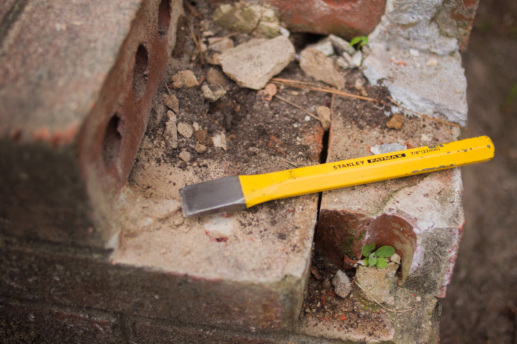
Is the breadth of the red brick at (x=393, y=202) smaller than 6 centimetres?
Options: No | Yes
No
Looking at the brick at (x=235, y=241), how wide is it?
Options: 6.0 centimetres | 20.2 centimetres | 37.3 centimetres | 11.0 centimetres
11.0 centimetres
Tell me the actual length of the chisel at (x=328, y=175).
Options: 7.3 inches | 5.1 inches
7.3 inches
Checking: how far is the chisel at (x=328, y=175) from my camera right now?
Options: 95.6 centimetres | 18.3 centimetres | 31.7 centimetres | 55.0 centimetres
31.7 centimetres
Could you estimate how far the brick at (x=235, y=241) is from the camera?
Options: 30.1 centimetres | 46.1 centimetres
30.1 centimetres
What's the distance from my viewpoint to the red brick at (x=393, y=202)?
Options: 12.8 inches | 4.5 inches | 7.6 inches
12.8 inches
